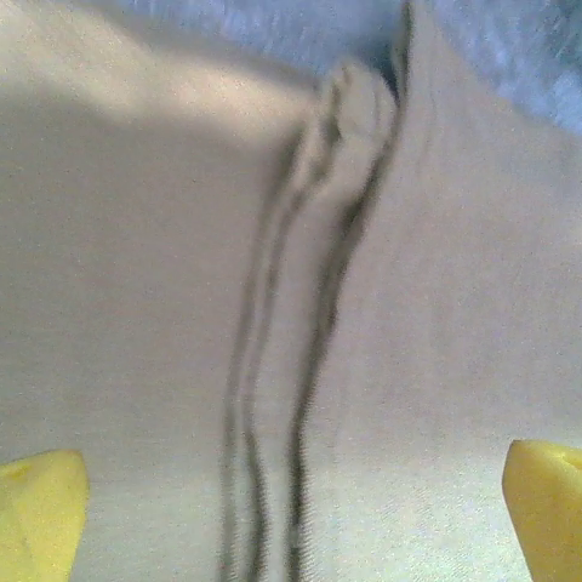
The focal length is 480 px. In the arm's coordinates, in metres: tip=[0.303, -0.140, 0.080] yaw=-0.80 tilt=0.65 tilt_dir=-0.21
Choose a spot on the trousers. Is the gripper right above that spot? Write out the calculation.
Trousers: pixel (109, 303)
Going straight down, the gripper lands at: (175, 383)
Offset right in the picture ≈ -0.019 m
Offset up in the picture ≈ 0.027 m
Picture right, in the arm's axes = (cos(yaw), sin(yaw)) = (cos(-0.80), sin(-0.80)) = (0.697, -0.717)
Picture up, in the arm's axes = (-sin(yaw), cos(yaw)) = (0.717, 0.697)
Move = offset right * picture right + offset up * picture up = -0.019 * (0.697, -0.717) + 0.027 * (0.717, 0.697) = (0.006, 0.032) m
Target = tip + move = (0.303, -0.140) + (0.006, 0.032) = (0.309, -0.108) m
Distance to move = sqrt(0.006^2 + 0.032^2) = 0.033 m
Lined up (within 0.02 m)? 0.033 >= 0.02, so no
